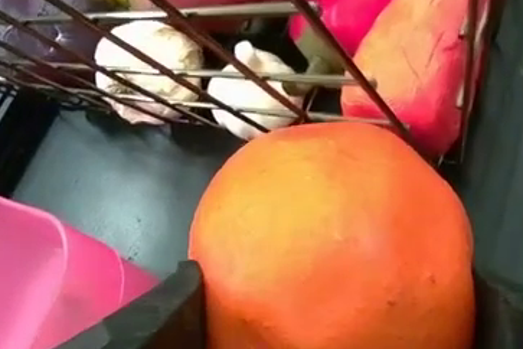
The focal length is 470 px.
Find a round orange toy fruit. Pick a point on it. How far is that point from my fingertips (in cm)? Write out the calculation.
Where the fingertips would meet: pixel (338, 283), depth ≈ 11.0 cm
Round orange toy fruit: pixel (333, 280), depth ≈ 8.7 cm
Forward = object depth - fingertip depth = 8.7 - 11.0 = -2.3 cm
Right of the fingertips ≈ -0.3 cm
Down from the fingertips ≈ -0.4 cm
Distance = sqrt(forward^2 + right^2 + down^2) = sqrt((-2.3)^2 + (-0.3)^2 + (-0.4)^2) = 2.4 cm
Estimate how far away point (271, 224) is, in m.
0.092
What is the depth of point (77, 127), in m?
0.256
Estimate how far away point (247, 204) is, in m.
0.097
